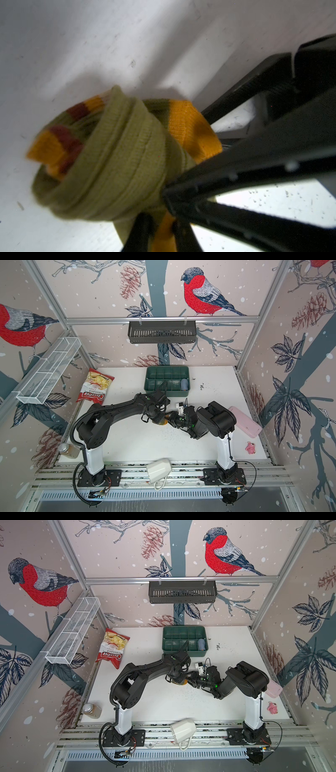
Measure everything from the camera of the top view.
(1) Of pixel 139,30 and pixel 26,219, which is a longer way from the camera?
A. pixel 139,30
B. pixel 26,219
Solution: B.
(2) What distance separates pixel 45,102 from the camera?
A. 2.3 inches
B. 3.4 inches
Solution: B.
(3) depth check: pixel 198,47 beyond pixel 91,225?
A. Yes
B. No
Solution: B.
